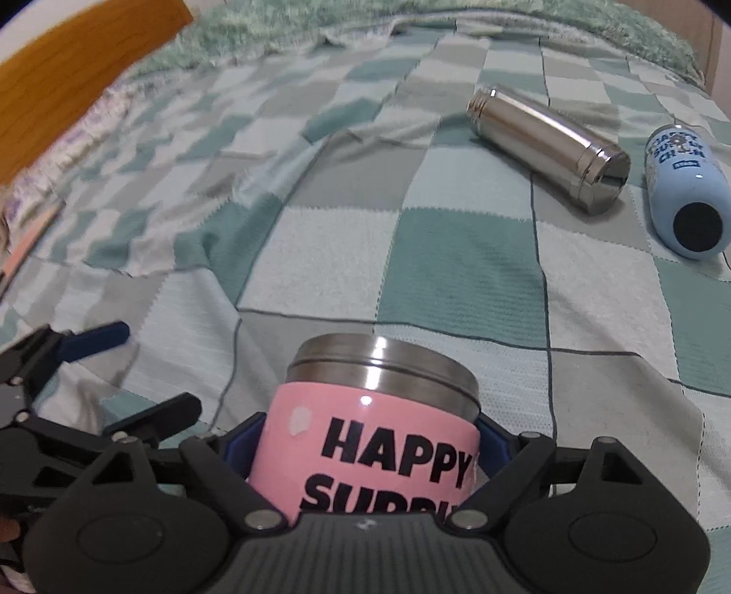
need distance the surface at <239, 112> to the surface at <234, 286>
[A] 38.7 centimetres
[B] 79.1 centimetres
[A] 38.7 centimetres
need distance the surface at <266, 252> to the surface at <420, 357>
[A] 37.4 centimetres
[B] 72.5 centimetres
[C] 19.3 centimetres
[C] 19.3 centimetres
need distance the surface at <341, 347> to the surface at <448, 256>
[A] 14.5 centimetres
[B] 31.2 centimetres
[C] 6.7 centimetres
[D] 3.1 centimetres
[A] 14.5 centimetres
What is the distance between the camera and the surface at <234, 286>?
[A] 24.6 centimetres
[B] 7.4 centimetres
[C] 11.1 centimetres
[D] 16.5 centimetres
[A] 24.6 centimetres
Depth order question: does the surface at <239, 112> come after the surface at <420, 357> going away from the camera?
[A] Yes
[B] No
[A] Yes
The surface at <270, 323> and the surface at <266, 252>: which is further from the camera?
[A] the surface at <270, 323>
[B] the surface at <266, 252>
[B] the surface at <266, 252>
